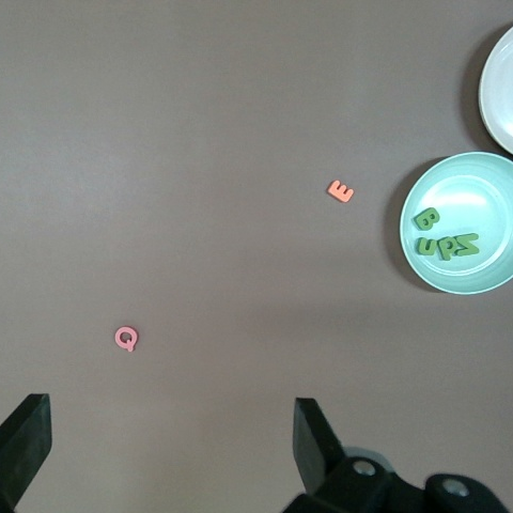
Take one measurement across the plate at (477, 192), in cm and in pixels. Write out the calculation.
Physical size: about 19.7 cm
Edge pixels: (468, 153), (468, 293)
Size in the image = 293 - 153 = 140 px
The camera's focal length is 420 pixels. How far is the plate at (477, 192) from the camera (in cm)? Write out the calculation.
Depth = focal length * physical size / size in the image = 420 * 19.7 / 140 = 59.1 cm
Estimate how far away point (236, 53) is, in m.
0.57
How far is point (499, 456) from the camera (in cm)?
64.4
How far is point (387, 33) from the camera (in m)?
0.57
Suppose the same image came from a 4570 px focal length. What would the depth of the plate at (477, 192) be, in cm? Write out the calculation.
Depth = focal length * physical size / size in the image = 4570 * 19.7 / 140 = 643.1 cm
